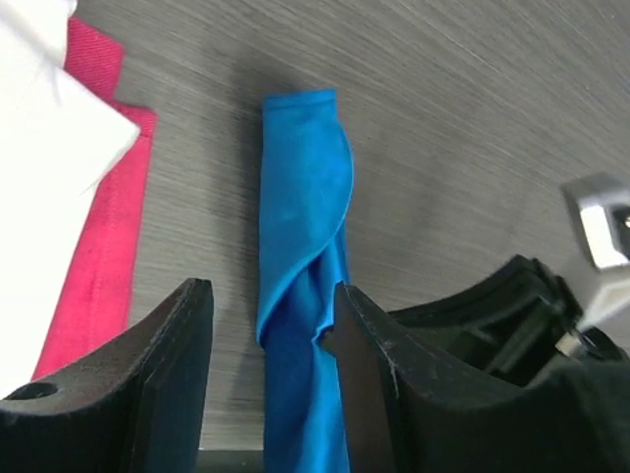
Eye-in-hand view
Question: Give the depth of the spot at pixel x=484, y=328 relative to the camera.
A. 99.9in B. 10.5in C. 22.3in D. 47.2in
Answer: B

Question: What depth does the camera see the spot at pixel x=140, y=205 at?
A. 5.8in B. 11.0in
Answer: B

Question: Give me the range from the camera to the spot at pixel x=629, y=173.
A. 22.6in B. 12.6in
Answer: A

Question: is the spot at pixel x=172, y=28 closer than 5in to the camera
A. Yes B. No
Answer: B

